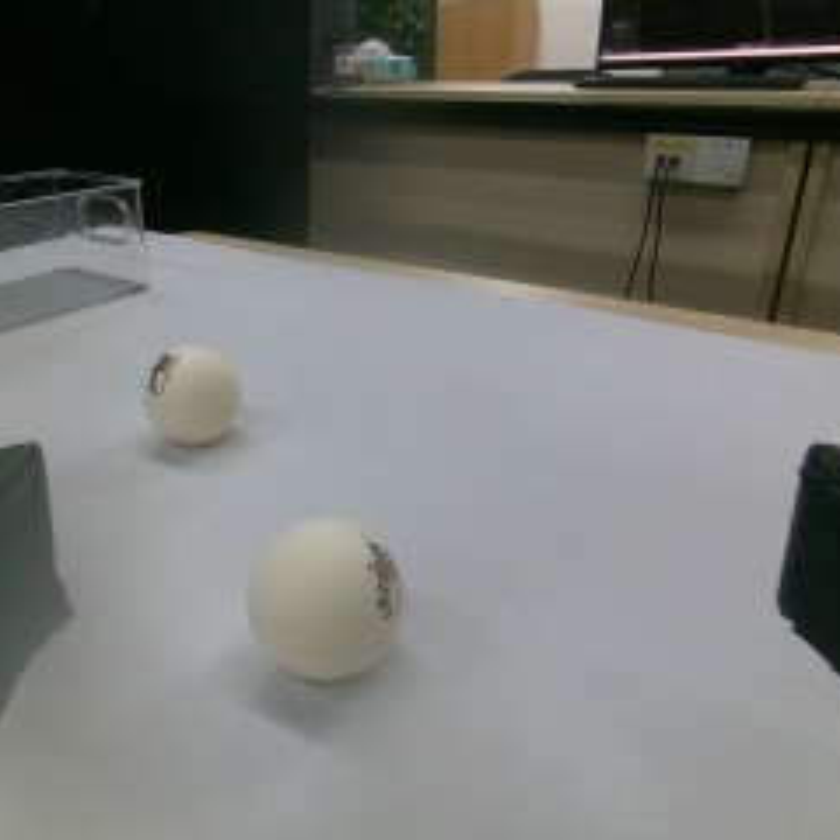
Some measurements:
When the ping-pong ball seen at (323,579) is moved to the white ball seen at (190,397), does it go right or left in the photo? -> left
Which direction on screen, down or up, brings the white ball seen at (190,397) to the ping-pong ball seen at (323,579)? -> down
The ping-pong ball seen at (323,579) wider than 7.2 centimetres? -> No
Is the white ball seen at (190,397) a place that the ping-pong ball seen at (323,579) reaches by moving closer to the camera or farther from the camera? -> farther
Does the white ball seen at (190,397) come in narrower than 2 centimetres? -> No
